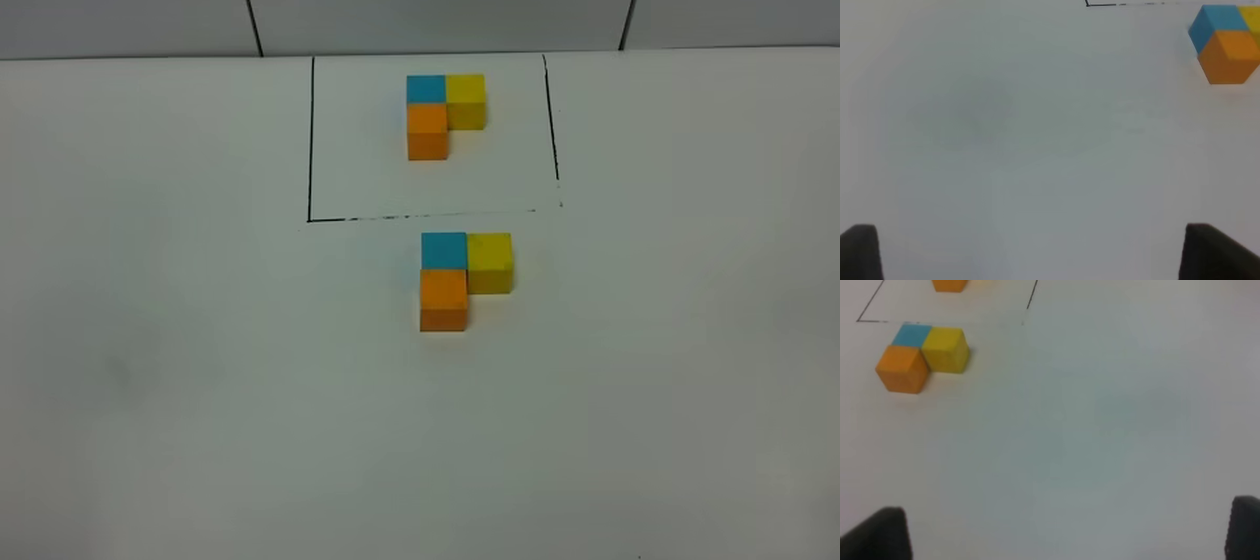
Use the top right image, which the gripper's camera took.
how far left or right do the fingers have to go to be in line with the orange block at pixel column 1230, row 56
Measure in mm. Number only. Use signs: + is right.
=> +199
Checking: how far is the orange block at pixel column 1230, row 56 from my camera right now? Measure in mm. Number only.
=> 446
